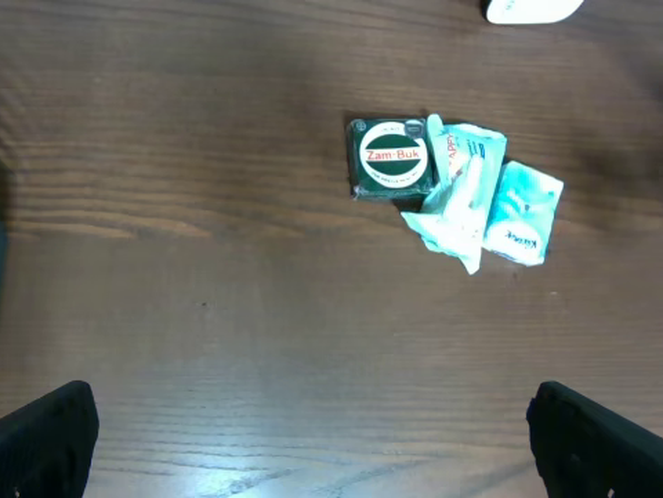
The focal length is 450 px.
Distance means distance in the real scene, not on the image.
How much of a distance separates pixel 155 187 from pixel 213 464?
22.0 centimetres

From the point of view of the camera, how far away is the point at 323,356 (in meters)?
0.357

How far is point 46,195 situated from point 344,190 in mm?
241

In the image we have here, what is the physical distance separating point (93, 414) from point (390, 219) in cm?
31.3

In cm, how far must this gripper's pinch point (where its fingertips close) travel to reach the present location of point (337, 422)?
27.5

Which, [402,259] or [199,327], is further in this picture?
[402,259]

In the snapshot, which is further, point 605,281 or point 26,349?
point 605,281

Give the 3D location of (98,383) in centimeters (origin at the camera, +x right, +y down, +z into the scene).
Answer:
(-17.6, 10.2, 32.7)

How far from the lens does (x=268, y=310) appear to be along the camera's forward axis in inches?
14.00

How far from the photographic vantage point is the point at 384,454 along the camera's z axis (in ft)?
1.153

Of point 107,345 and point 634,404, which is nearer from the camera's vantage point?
point 107,345

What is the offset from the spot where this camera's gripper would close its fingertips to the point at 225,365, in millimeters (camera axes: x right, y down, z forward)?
(-76, 57, 249)

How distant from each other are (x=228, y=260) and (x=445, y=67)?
0.862 ft

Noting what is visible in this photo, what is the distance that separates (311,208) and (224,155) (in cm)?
8.5

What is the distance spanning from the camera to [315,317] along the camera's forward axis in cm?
36.1

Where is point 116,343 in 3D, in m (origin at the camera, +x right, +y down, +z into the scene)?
(-0.165, 0.073, 0.334)

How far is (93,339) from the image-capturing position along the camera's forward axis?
1.089ft

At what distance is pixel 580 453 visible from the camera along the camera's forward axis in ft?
0.263

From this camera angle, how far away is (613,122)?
43.2 cm

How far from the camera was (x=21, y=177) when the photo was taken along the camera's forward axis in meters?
0.343

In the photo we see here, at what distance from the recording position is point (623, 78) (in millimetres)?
442

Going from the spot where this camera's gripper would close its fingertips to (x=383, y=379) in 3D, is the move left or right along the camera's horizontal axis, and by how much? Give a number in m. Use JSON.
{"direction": "right", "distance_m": 0.047}

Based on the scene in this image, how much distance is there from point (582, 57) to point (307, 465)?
445mm

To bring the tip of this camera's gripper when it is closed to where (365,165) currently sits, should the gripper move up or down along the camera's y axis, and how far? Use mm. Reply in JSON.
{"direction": "up", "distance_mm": 101}

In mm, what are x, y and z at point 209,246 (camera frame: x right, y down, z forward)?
(-99, -2, 357)
